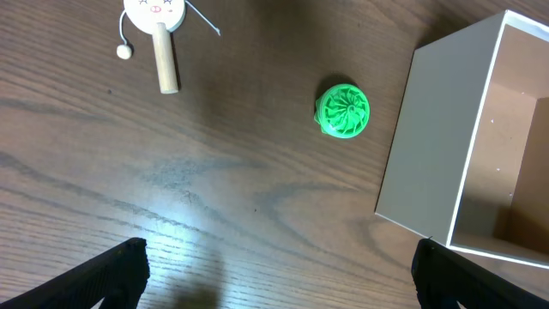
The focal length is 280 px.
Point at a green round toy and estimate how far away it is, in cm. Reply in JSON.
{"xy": [341, 115], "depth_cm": 26.3}
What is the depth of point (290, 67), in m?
0.278
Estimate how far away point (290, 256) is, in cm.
28.9
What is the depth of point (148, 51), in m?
0.251
